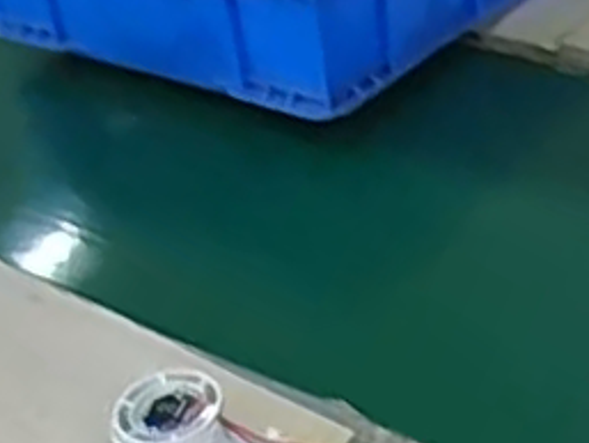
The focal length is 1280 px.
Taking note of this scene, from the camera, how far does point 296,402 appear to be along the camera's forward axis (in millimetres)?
686

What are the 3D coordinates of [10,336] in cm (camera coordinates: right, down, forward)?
(-17.4, 7.0, 79.1)

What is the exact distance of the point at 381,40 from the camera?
3.131ft

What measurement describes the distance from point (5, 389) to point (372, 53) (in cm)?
37.5

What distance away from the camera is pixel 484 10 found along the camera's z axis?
41.11 inches

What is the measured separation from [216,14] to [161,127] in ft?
0.736

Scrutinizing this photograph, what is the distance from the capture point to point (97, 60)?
3.677ft

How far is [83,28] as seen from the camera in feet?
3.560

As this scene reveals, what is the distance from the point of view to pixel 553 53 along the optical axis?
99.7 cm

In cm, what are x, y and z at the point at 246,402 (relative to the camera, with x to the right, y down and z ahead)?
(-2.5, 9.4, 66.8)

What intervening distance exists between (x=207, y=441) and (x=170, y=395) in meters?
0.033

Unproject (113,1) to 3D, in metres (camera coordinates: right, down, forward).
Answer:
(-0.149, -0.181, 1.052)

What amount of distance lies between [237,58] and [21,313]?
26.6 centimetres

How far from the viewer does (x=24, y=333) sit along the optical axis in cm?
78.5

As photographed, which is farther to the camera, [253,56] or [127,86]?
[127,86]

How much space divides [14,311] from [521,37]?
0.464 m

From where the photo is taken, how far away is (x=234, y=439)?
0.644 metres

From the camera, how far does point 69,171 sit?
4.126ft

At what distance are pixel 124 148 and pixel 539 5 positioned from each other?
1.303 feet
